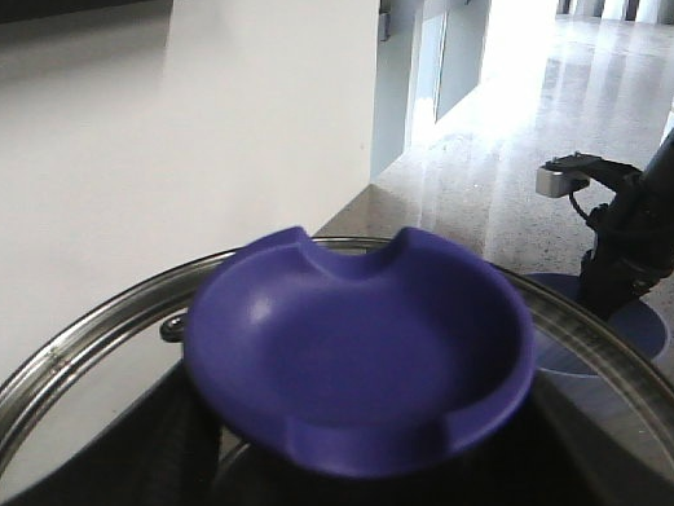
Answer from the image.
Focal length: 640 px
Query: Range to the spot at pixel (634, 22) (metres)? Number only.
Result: 2.17
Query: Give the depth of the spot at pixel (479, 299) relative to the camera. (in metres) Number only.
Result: 0.11
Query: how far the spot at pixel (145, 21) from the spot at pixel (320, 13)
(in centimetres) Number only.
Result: 26
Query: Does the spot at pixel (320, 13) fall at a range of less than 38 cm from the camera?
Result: no
